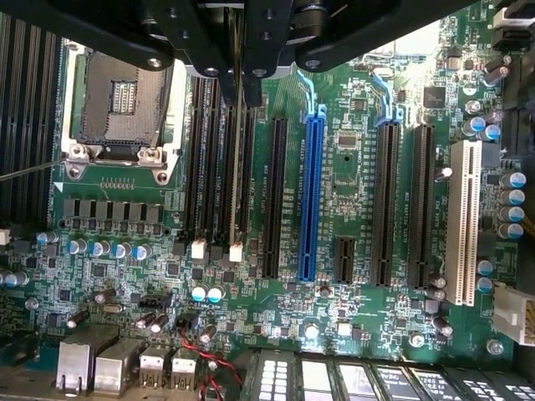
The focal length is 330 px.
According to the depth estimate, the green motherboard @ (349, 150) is 0.19 m from the camera.
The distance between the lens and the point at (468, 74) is 0.18 m.
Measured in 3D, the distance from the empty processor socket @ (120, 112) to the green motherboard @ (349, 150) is 0.14 m.
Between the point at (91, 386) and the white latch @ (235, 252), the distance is 0.10 m.
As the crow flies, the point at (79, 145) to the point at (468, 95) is 0.23 m.
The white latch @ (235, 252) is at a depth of 0.17 m.
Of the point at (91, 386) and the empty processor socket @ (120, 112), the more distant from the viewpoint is the empty processor socket @ (120, 112).
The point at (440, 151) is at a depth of 0.18 m.
